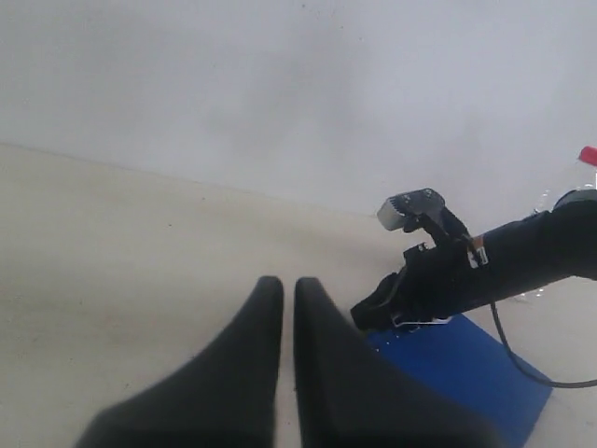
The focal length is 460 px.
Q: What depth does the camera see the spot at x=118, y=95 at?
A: 59.8 centimetres
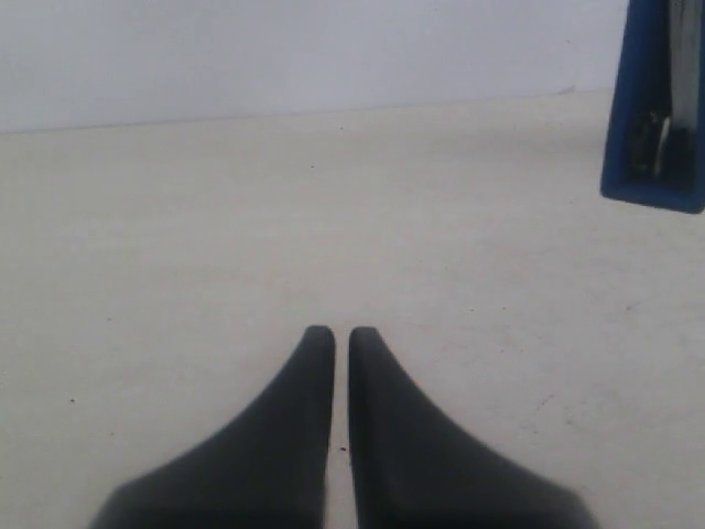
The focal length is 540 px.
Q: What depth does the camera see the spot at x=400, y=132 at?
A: 61.5 centimetres
